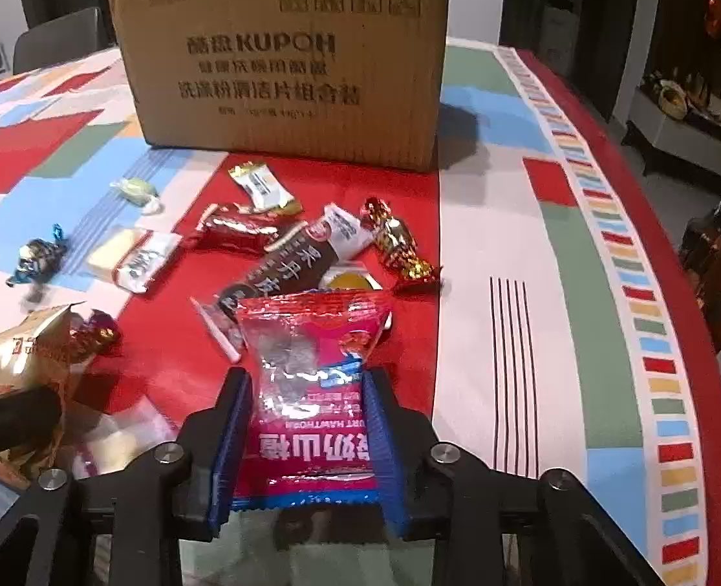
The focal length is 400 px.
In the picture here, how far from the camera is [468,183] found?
10.29 inches

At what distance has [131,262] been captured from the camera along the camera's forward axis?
7.49 inches

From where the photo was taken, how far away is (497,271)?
0.208 metres

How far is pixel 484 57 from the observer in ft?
1.613

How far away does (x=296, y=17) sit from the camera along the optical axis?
0.619 ft

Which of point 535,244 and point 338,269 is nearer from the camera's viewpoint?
point 338,269

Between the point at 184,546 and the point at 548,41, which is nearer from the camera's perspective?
the point at 184,546

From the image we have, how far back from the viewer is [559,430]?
0.149 metres

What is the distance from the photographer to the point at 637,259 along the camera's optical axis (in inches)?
8.61

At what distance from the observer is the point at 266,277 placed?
175 millimetres

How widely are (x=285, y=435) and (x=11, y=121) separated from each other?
2.097 ft

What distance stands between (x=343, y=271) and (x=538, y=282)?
0.350 feet

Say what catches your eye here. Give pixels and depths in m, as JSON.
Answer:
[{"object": "gold-wrapped candy", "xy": [398, 239], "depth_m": 0.198}, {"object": "patchwork tablecloth", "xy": [507, 343], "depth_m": 0.178}, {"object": "dark red bar", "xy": [239, 227], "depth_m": 0.199}, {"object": "pink hawthorn packet", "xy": [313, 375], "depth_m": 0.124}, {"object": "large brown box", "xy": [294, 65], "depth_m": 0.214}]

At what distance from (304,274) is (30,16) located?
7.365ft

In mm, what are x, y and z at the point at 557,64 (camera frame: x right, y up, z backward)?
(1775, 1896, -2721)

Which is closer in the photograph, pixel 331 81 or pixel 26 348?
pixel 26 348

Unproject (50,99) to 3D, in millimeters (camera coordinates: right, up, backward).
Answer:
(-470, 298, -424)

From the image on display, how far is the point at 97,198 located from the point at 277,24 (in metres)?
0.180
